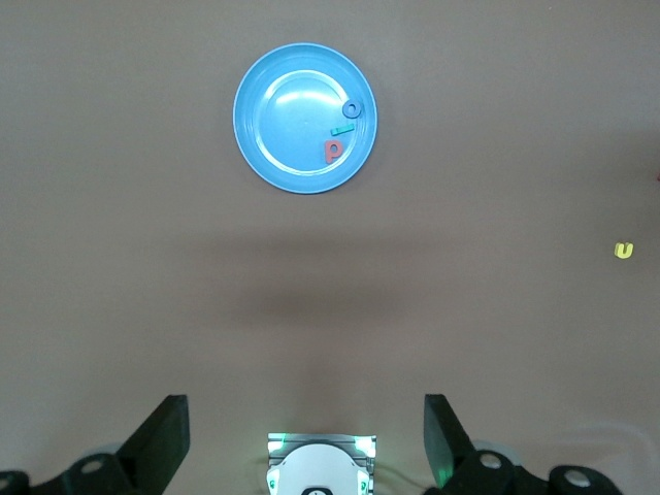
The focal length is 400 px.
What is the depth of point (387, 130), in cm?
57.6
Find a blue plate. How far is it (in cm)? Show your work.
Location: (299, 139)
Edges: (305, 43), (305, 193)
Size in the image = 193 - 43 = 150 px
Physical size ≈ 19.8 cm
Distance from the camera = focal length · physical size / size in the image = 400 · 19.8 / 150 = 52.8 cm
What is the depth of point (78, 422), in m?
0.696
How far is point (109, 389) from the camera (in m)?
0.679
